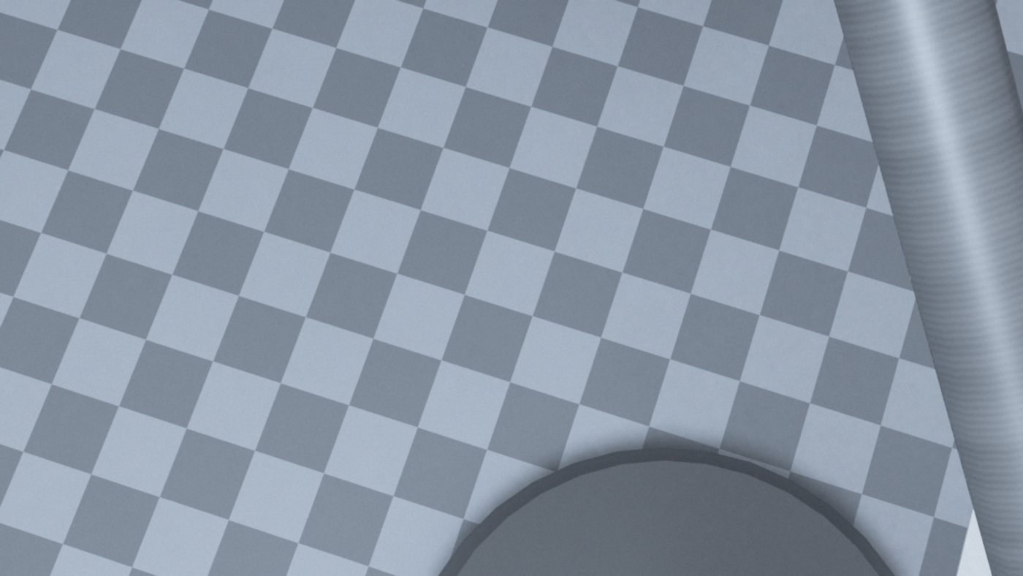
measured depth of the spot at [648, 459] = 51.7 cm.
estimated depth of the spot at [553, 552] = 50.8 cm.
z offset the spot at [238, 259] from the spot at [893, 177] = 41.2 cm.
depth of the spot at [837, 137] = 56.7 cm.
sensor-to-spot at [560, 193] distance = 56.2 cm.
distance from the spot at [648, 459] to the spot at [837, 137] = 12.6 cm.
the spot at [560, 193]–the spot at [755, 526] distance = 12.3 cm.
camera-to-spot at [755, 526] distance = 51.0 cm.
